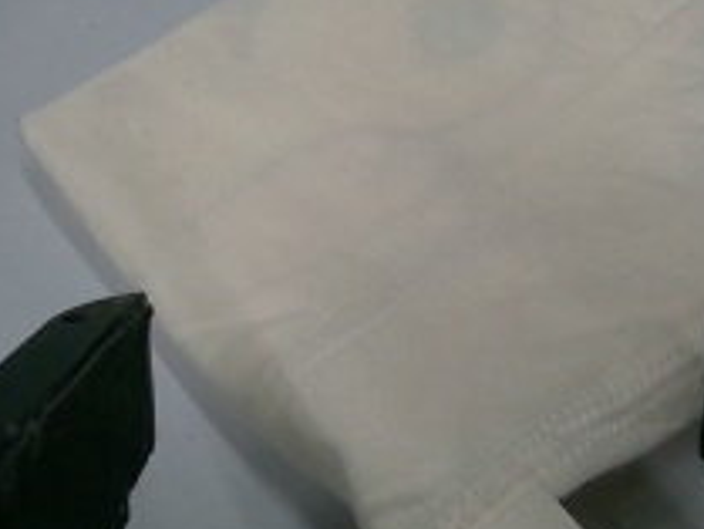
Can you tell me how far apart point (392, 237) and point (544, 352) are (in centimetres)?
3.8

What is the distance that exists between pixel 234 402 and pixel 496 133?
0.07 meters

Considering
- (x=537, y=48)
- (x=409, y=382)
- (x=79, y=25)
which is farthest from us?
(x=79, y=25)

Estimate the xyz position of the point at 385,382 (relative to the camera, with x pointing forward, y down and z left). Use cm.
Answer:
(10.6, 1.7, -0.5)

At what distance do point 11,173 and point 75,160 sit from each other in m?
0.03

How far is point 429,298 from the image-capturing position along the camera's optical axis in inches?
4.62

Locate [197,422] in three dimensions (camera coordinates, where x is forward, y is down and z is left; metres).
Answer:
(0.130, 0.028, 0.028)

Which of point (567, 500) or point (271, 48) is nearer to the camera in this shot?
point (567, 500)

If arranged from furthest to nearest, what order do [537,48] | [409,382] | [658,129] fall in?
[537,48] → [658,129] → [409,382]

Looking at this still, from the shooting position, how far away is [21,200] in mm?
164

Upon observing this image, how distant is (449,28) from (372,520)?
0.11 meters

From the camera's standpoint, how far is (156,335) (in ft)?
0.45

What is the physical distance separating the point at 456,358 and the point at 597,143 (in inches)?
2.17

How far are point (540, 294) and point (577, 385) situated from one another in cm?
1.9

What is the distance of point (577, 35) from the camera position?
154mm

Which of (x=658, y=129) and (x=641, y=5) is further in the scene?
(x=641, y=5)

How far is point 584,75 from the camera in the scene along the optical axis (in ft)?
0.48

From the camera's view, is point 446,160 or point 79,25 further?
point 79,25

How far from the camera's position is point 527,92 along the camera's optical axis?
0.15 metres

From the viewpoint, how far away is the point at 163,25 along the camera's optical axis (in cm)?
18.6

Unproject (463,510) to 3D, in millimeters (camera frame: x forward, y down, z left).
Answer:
(88, 30, -14)

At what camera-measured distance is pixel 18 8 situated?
0.20 meters

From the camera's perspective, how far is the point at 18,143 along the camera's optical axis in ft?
0.57
